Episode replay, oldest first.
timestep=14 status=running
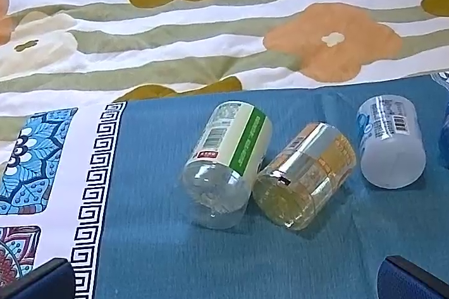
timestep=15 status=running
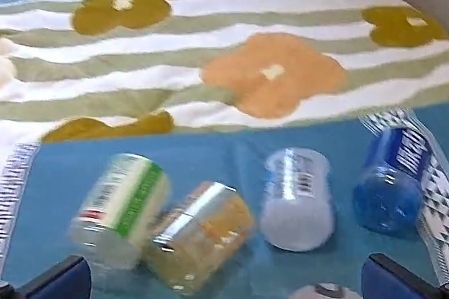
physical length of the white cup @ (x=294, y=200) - 9.2 centimeters
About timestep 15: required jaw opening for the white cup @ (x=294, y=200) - 5.6 centimeters
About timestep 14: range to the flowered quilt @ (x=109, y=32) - 104.6 centimeters
